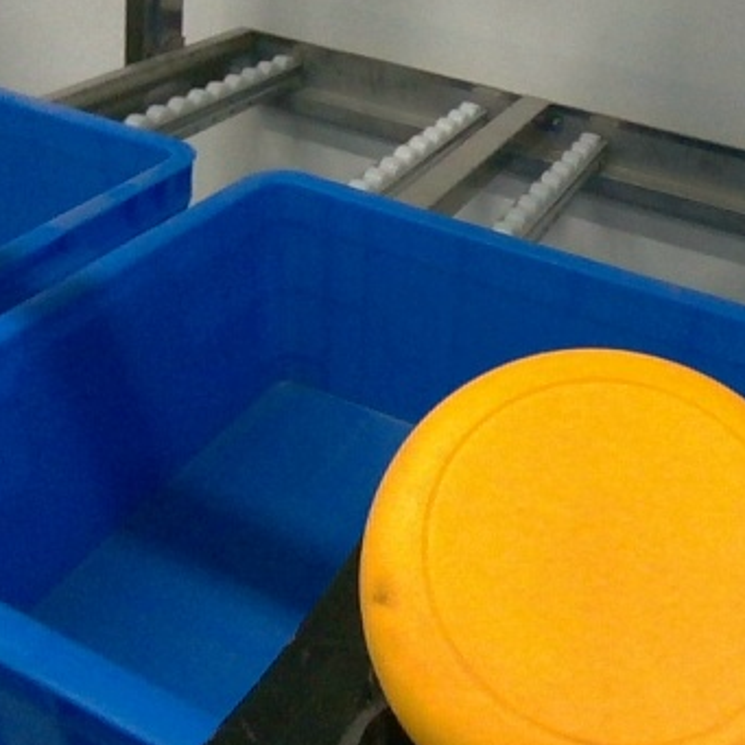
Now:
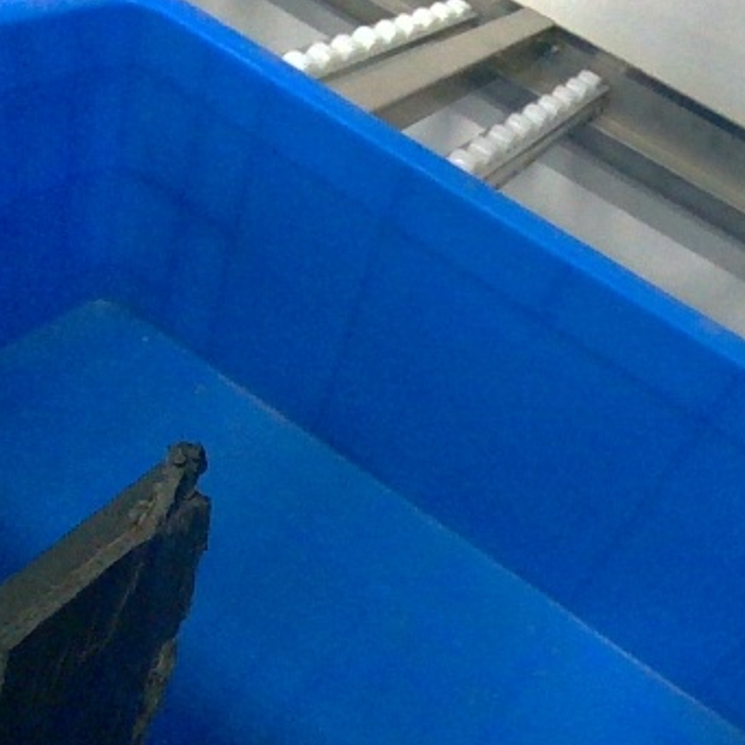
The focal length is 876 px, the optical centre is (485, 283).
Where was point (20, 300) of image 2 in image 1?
[236, 389]
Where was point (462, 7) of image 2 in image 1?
[472, 108]
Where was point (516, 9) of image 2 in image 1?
[516, 99]
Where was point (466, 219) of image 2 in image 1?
[509, 263]
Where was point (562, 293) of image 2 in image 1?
[579, 293]
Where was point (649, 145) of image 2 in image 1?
[653, 178]
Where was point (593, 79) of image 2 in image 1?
[592, 138]
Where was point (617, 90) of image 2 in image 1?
[614, 142]
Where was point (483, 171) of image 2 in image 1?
[521, 232]
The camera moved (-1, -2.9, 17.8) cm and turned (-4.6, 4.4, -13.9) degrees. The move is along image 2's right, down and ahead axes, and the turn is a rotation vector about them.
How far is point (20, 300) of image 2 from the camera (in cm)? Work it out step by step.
In image 1: (236, 389)
Lens distortion: small
Without the rotation = (236, 389) rotated by (4.6, -4.4, 13.9) degrees = (153, 248)
Parallax in x = 153 − 20 = 133 px
Pixels from centre = 153 − 485 = -332 px
Depth = (focal length × move right − pixels from centre × move ahead) / parallax = (876 × (-1) − (-332) × 17.8) / 133 = (-876 − (-5909.6)) / 133 = 5033.6 / 133 = 37.8 cm
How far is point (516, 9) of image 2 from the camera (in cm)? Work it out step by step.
In image 1: (516, 99)
Lens distortion: small
Without the rotation = (516, 99) rotated by (4.6, -4.4, 13.9) degrees = (502, 30)
Parallax in y = 30 − 9 = 21 px
Pixels from centre = 30 − 283 = -253 px
Depth = (focal length × move down − pixels from centre × move ahead) / parallax = (876 × (-2.9) − (-253) × 17.8) / 21 = (-2540.4 − (-4503.4)) / 21 = 1963 / 21 = 93.5 cm
